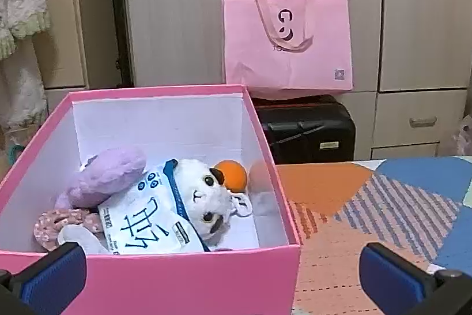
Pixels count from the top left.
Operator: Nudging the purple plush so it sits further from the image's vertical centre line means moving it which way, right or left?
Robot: left
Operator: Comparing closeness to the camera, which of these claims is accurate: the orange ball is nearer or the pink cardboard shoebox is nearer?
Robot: the pink cardboard shoebox is nearer
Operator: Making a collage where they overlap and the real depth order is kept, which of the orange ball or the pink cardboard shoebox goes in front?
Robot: the pink cardboard shoebox
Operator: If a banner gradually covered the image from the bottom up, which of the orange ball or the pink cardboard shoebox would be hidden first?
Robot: the pink cardboard shoebox
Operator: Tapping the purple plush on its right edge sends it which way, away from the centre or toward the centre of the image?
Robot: away from the centre
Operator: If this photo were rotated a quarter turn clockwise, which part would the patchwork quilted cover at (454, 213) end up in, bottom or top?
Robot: bottom
